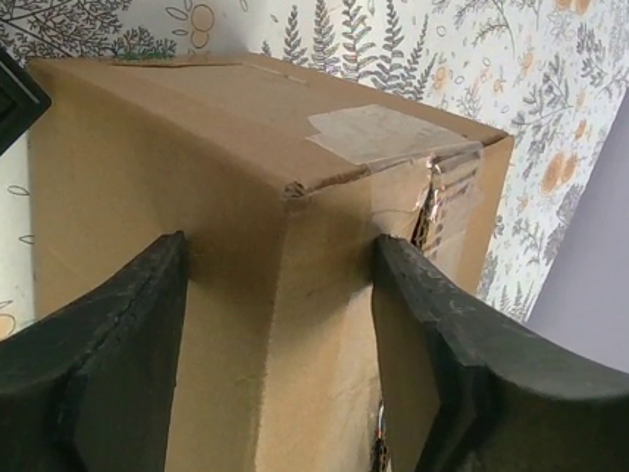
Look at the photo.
Query: distance gripper fingertips→the box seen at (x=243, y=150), in inches? Answer in a sentence.
Result: The gap from the gripper tips to the box is around 1.1 inches.
